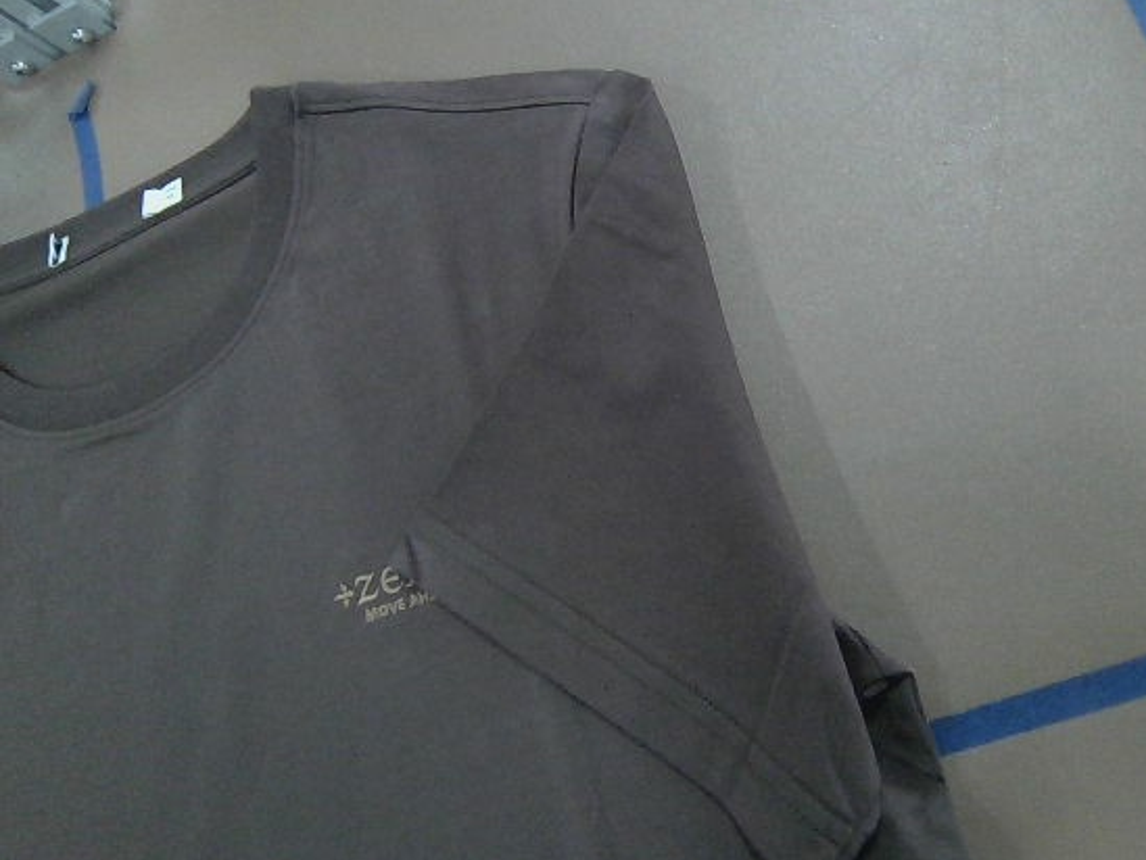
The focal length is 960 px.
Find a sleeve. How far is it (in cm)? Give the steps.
Pixel: (606, 529)
Edge pixels: (409, 578), (766, 460)
Size in pixels = √((766 − 409)² + (578 − 460)²) = 376 px
Real size ≈ 12.8 cm
Distance = focal length × real size ÷ size in pixels = 960 × 12.8 ÷ 376 = 32.7 cm
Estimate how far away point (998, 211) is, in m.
0.305
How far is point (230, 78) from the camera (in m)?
0.408
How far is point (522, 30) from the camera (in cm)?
37.3
